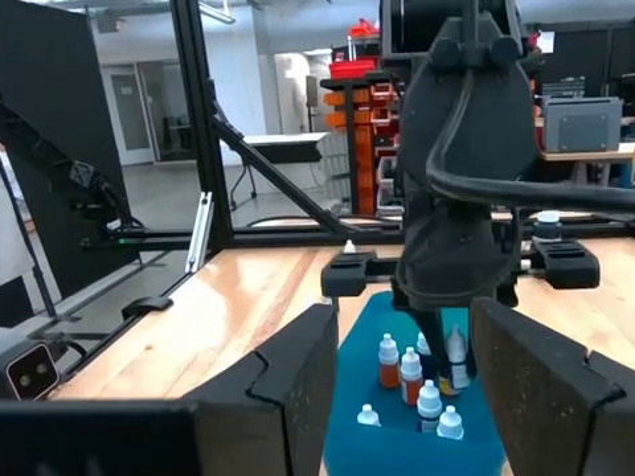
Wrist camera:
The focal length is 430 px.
To tow the white cap near column 449, row 430 further from the centre of the photo, which side of it should the rope be tied to, left or right?
Right.
Suppose the image is mirrored top-to-bottom; is the white cap near column 449, row 430 then positioned lower in it than the bottle near column 390, row 357?
No.
Which side edge, left or right, would the white cap near column 449, row 430 leave the frame through if it took the shortest horizontal path out?
Right.
